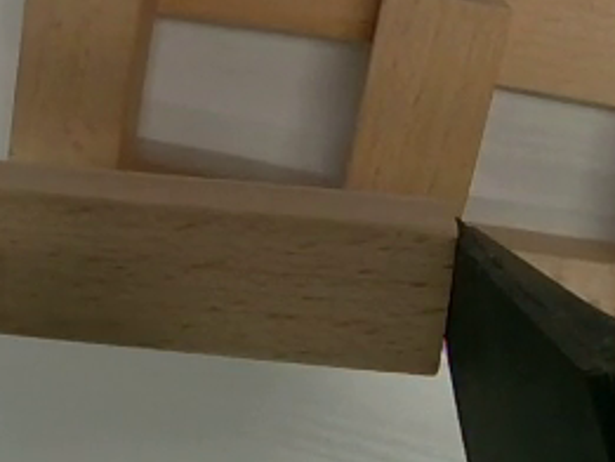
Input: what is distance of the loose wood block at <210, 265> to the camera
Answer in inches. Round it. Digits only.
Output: 6
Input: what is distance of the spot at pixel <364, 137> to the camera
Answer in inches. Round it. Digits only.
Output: 7
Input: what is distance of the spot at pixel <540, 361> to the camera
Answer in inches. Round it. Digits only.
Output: 4
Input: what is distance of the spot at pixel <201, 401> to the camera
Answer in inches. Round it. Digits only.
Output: 10
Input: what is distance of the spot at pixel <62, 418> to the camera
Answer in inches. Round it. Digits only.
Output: 10
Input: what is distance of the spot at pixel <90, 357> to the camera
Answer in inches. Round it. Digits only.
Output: 10
